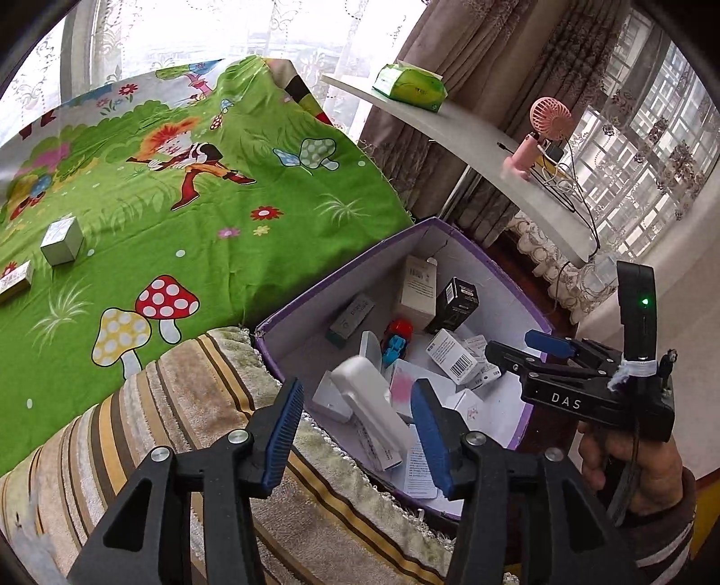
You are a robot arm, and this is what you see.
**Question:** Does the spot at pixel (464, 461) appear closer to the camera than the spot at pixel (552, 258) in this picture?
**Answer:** Yes

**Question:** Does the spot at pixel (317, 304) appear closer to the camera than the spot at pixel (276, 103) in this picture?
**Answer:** Yes

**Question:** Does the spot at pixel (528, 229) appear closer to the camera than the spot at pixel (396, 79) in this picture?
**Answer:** No

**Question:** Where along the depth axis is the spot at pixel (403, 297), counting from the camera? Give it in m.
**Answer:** 0.354 m

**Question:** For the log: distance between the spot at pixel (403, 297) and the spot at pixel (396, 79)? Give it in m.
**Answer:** 0.446 m

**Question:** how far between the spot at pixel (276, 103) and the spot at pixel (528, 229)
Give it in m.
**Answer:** 1.528 m

